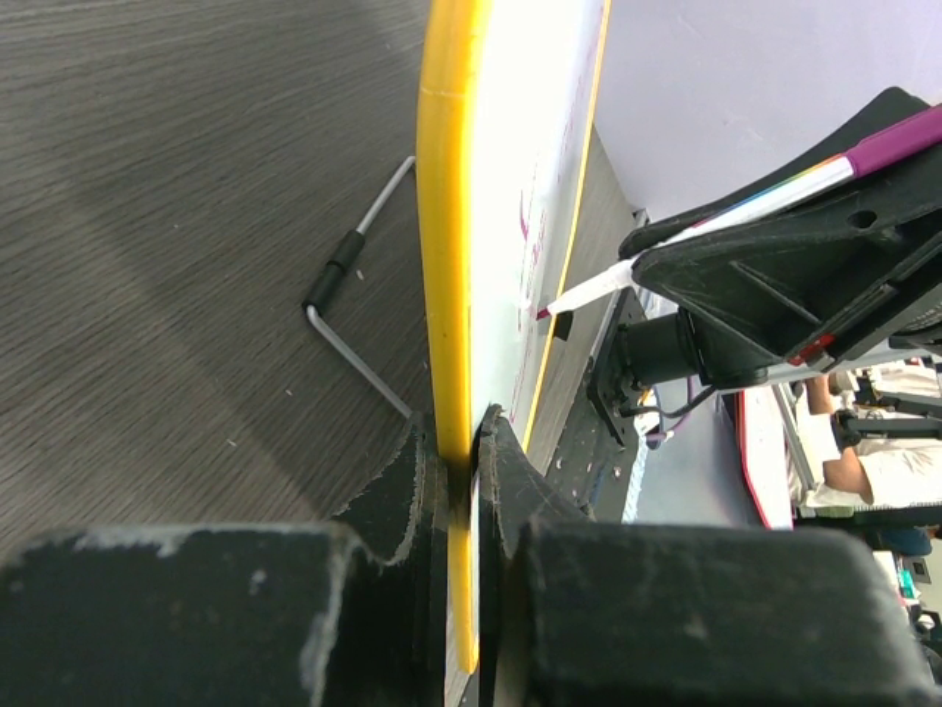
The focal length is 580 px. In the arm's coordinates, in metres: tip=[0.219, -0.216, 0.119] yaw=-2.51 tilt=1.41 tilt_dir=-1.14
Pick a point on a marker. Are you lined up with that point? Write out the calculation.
Marker: pixel (914, 133)
Spot straight below the gripper: (226, 486)
Error right in the image ≈ 0.102 m
Error up in the image ≈ 0.107 m
Image right, in the arm's axes = (cos(yaw), sin(yaw)) = (cos(-2.51), sin(-2.51)) = (-0.807, -0.590)
Image up, in the arm's axes = (-sin(yaw), cos(yaw)) = (0.590, -0.807)
Move = error right * image right + error up * image up = 0.102 * (-0.807, -0.590) + 0.107 * (0.590, -0.807) = (-0.019, -0.147) m
Target = tip + move = (0.219, -0.216) + (-0.019, -0.147) = (0.200, -0.363) m
Distance to move = sqrt((-0.019)^2 + (-0.147)^2) = 0.148 m
Lined up (within 0.02 m)? 0.148 >= 0.02, so no
